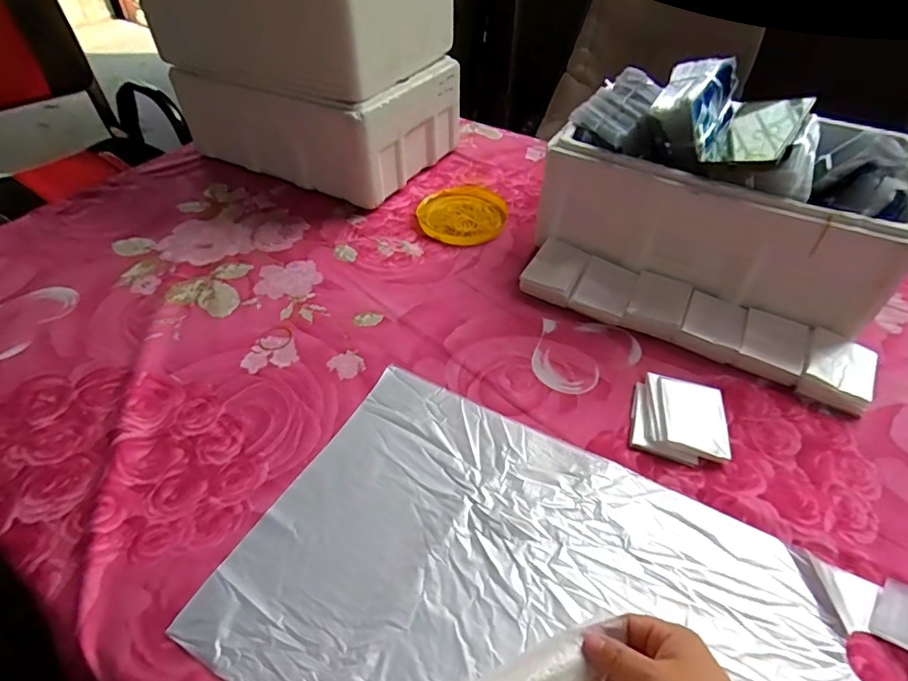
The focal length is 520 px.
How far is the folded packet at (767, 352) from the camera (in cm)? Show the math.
Endpoints: (742, 335), (807, 356)
Physical size ≈ 7.6 cm
Size in pixels = √((807 - 742)² + (356 - 335)²) = 68 px
Distance from the camera = focal length · physical size / size in pixels = 520 · 7.6 / 68 = 58.1 cm
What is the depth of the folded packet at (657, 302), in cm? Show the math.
Endpoints: (667, 277), (648, 335)
Physical size ≈ 7.4 cm
Size in pixels = √((667 - 648)² + (335 - 277)²) = 61 px
Distance from the camera = focal length · physical size / size in pixels = 520 · 7.4 / 61 = 63.1 cm
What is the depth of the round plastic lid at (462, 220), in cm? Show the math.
Endpoints: (415, 213), (508, 213)
Physical size ≈ 14.2 cm
Size in pixels = 508 - 415 = 93 px
Distance from the camera = focal length · physical size / size in pixels = 520 · 14.2 / 93 = 79.4 cm
